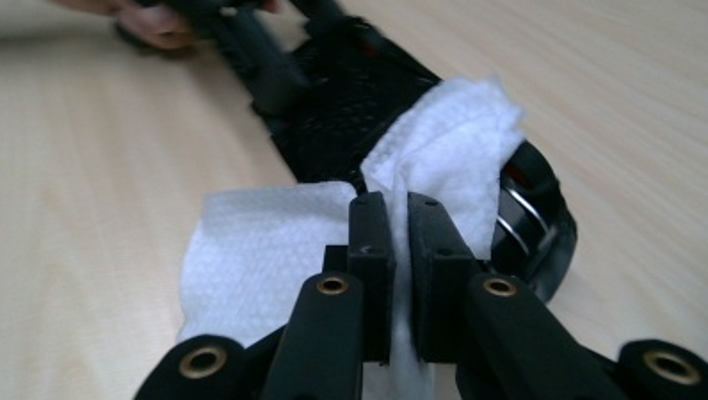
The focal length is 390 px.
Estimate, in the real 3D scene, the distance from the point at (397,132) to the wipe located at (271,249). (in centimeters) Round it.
Roughly 5 centimeters.
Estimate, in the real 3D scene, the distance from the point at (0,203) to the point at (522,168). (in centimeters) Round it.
Roughly 21 centimeters.
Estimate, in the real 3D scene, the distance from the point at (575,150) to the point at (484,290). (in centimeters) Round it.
Roughly 16 centimeters.
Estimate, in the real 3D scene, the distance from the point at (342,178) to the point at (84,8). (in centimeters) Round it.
Roughly 24 centimeters.
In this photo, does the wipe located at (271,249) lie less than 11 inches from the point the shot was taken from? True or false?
True.
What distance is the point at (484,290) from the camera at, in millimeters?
Roughly 66 millimeters.
